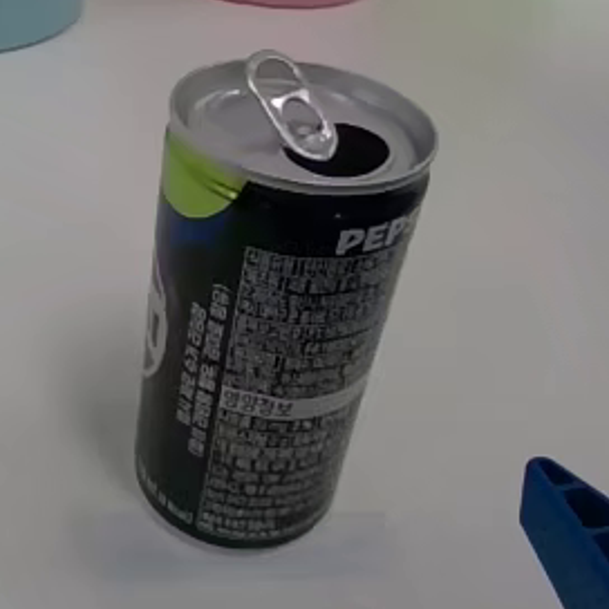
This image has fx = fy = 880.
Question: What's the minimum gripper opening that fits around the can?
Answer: I'd say 0.049 metres.

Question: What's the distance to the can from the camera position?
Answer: 0.170 metres, roughly.

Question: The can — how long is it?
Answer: 0.113 metres or so.

